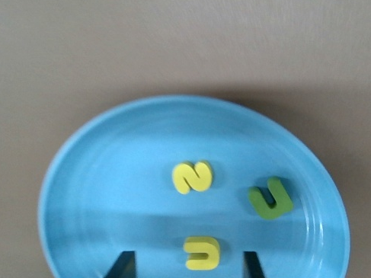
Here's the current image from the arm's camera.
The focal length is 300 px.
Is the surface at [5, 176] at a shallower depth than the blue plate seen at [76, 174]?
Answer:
No.
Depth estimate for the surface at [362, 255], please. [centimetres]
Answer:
19.1cm.
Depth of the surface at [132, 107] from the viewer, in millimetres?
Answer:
167mm.
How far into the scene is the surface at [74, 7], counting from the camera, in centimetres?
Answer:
18.2cm.
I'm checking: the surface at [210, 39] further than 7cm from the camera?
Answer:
Yes.
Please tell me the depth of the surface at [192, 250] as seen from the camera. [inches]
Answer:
7.8in.
